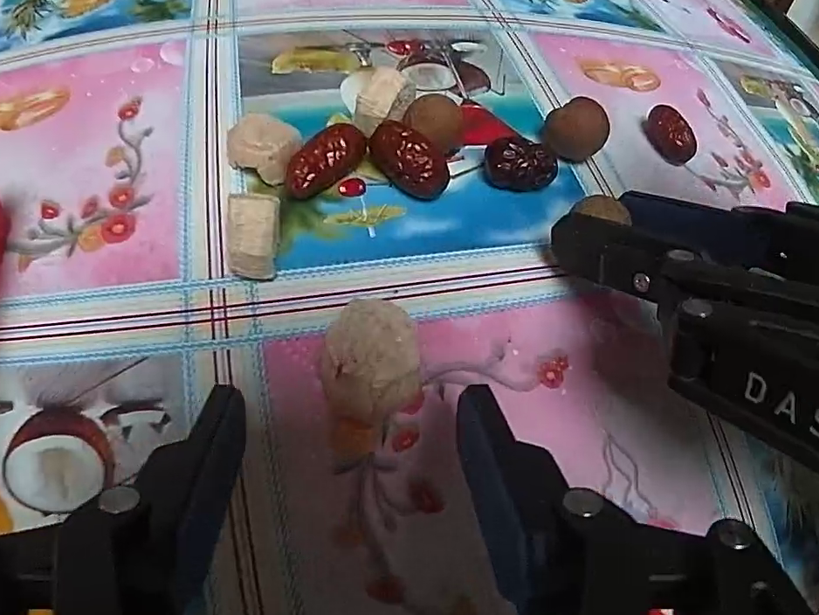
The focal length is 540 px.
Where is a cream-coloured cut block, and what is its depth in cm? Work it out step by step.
Position in the image: (254, 215)
Edge pixels: (252, 279), (254, 195)
Apparent size = sqrt((254 - 252)^2 + (279 - 195)^2) = 84 px
Real size: about 2.3 cm
Distance = focal length * real size / apparent size = 540 * 2.3 / 84 = 14.8 cm
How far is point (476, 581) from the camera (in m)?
0.109
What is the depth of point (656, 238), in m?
0.124
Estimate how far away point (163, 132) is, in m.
0.185
